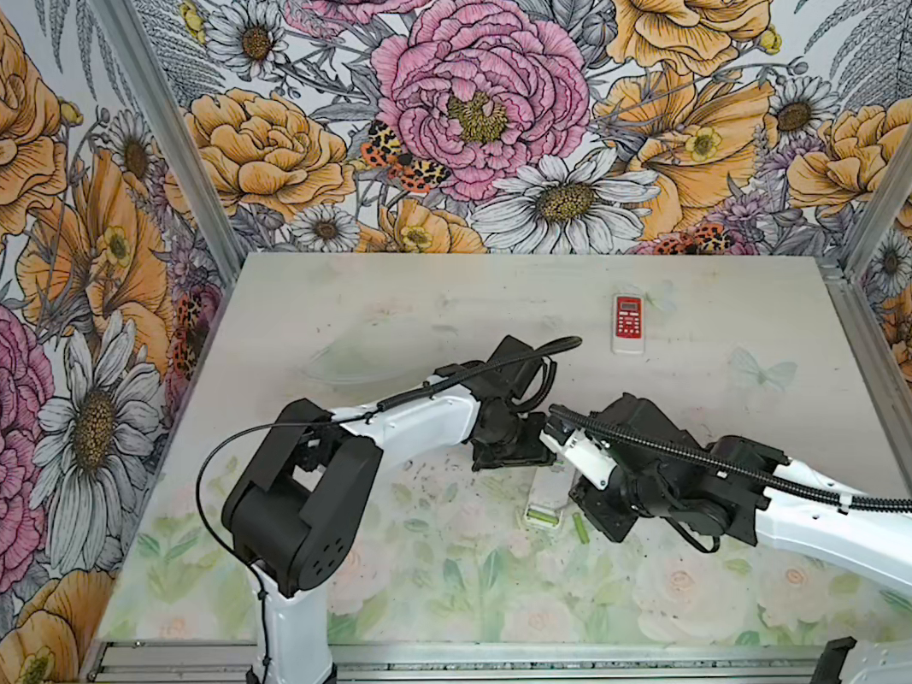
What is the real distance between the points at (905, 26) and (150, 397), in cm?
124.7
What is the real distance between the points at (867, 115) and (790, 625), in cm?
78.1
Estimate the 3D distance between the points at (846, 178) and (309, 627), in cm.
107.8
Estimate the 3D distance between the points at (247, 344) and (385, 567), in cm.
48.5
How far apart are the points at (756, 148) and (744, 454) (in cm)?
69.0
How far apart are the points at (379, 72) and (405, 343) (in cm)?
43.2
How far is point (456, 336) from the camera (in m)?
1.139
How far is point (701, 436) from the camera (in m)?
1.010
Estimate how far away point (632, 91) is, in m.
1.011
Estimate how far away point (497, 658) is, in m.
0.825
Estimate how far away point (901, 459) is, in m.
0.999
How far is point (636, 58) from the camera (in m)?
0.971
